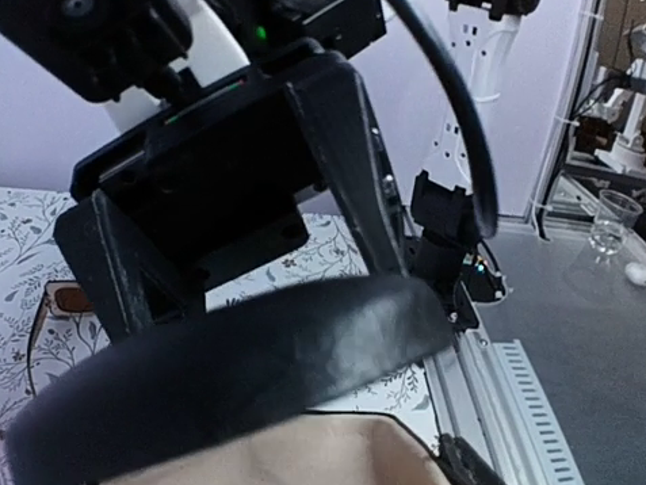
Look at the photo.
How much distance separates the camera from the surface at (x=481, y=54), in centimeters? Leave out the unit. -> 40.3
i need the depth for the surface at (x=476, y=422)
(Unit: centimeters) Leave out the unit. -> 39.7
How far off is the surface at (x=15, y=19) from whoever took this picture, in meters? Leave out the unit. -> 0.077
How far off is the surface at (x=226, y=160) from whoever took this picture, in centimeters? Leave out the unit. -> 14.1
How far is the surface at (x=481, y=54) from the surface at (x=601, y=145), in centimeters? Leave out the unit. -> 107.7
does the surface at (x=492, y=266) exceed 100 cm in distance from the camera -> No
